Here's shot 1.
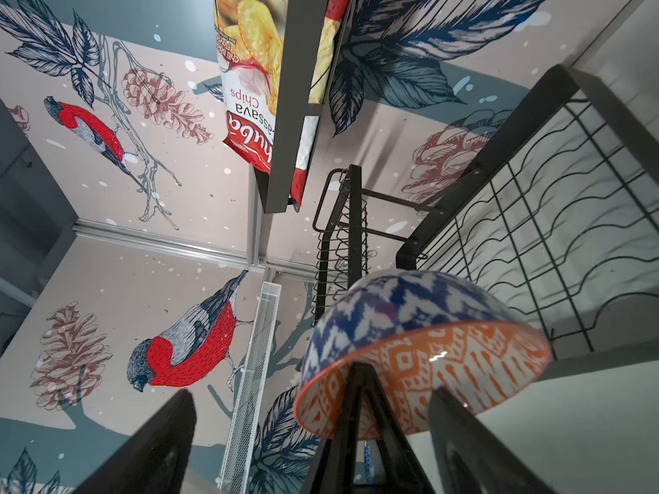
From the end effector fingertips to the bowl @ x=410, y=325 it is 4.2cm.
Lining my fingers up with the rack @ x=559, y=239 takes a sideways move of 29.3cm to the right.
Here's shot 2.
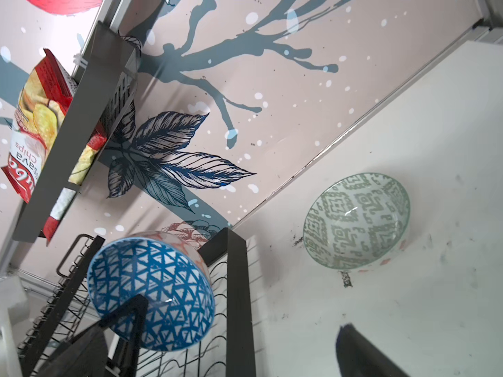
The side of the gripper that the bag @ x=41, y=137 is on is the left.
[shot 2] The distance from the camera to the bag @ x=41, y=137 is 38.3cm.
